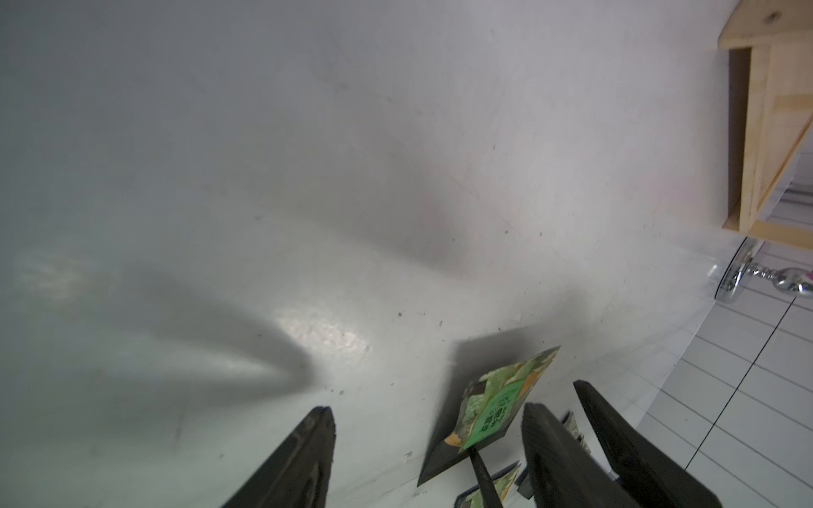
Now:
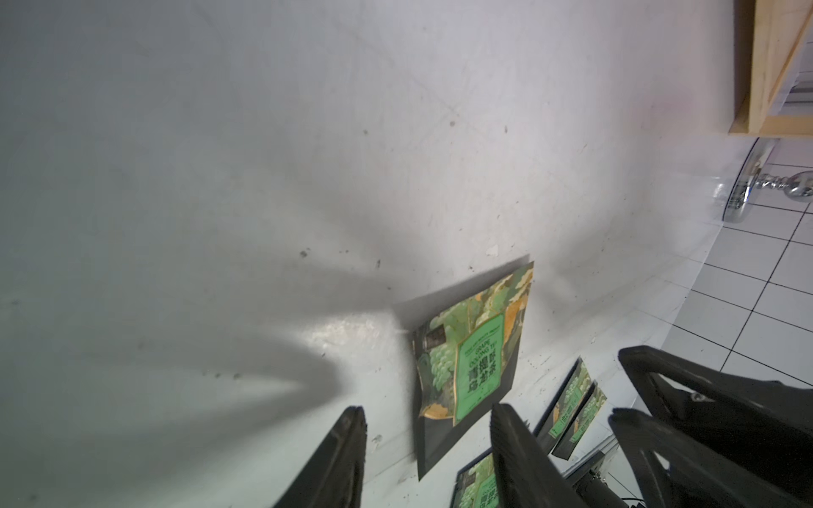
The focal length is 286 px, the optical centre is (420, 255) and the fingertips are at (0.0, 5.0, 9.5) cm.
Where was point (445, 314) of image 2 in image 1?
[491, 373]
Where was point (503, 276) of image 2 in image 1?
[525, 342]
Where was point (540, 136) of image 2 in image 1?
[564, 237]
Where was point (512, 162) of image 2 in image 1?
[541, 255]
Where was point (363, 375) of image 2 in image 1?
[412, 402]
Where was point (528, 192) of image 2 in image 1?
[549, 276]
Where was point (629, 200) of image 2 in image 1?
[628, 281]
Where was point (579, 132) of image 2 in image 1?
[593, 233]
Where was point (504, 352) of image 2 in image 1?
[512, 407]
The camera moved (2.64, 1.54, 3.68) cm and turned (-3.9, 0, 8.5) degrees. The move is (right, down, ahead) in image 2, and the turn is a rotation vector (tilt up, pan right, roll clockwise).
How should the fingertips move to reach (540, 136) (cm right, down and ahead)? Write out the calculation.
Same point in image 1: (564, 237)
Lens distortion: small, but non-square pixels can throw off triangulation
Depth by eye ≈ 12.0 cm
Right of the camera ≈ 5.1 cm
Down from the camera ≈ -4.7 cm
From the fingertips = (right, down, depth) - fingertips = (5.1, -4.7, 12.0) - (0.0, 5.0, 9.5) = (5.1, -9.7, 2.5) cm
Is that point where the fingertips would close? no
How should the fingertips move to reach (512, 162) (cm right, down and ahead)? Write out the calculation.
Same point in image 1: (541, 255)
Lens distortion: small, but non-square pixels can throw off triangulation
Depth by eye ≈ 11.5 cm
Right of the camera ≈ 3.7 cm
Down from the camera ≈ -3.5 cm
From the fingertips = (right, down, depth) - fingertips = (3.7, -3.5, 11.5) - (0.0, 5.0, 9.5) = (3.7, -8.5, 2.0) cm
Is that point where the fingertips would close? no
